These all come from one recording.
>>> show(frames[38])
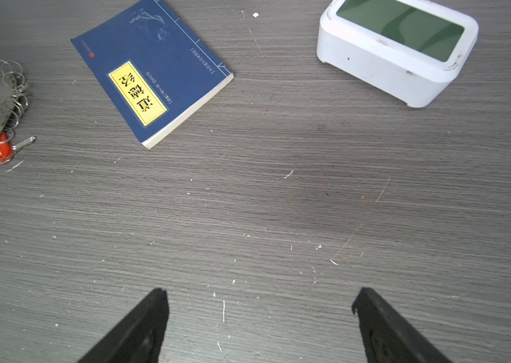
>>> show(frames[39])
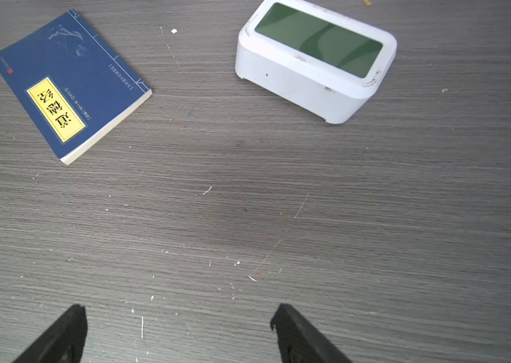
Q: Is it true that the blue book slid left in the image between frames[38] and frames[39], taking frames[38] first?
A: Yes
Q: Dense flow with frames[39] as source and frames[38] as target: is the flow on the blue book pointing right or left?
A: Right
